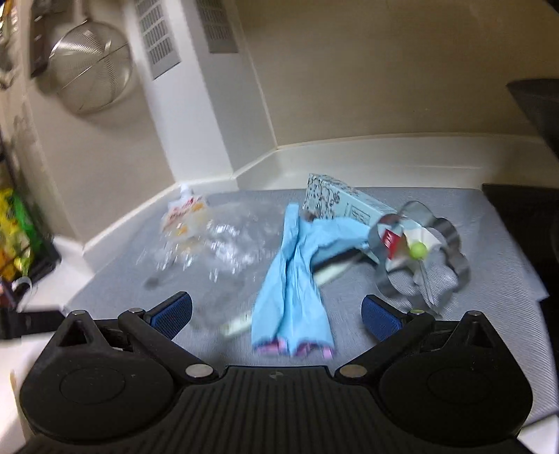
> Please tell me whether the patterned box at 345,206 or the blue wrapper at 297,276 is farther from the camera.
the patterned box
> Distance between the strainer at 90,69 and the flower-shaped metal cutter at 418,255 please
about 469 mm
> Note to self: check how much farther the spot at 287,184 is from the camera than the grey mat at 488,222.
about 284 mm
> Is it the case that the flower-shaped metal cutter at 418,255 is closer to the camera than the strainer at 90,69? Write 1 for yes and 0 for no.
1
